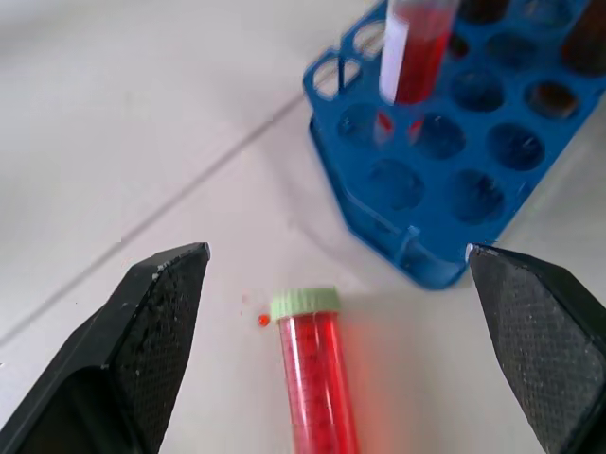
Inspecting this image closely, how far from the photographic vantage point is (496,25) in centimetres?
21.0

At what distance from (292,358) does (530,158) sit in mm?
151

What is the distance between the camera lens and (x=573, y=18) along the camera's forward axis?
8.13 inches

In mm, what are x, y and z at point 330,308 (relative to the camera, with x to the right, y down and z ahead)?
(13, 39, 185)

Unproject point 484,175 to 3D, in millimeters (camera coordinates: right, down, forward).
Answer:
(86, -26, 178)

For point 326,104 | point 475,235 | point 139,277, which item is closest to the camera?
point 139,277

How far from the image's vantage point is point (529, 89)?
193mm

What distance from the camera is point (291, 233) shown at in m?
0.225

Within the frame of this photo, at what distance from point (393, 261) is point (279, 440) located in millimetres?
107

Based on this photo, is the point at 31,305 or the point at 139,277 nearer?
the point at 139,277

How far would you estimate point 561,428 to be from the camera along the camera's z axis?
0.064 metres

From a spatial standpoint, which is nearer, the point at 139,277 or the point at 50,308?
the point at 139,277

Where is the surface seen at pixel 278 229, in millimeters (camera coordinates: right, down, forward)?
(-15, 0, 228)

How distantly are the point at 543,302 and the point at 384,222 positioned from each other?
0.109 metres

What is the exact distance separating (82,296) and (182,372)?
17.4 cm

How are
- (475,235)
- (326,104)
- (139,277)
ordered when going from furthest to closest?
(326,104)
(475,235)
(139,277)

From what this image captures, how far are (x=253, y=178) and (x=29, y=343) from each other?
162mm

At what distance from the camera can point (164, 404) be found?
72mm

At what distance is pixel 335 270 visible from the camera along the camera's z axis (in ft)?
0.697

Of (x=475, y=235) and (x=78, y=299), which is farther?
(x=78, y=299)

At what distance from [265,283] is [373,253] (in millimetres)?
64

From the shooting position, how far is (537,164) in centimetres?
17.8

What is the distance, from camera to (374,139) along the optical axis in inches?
7.67
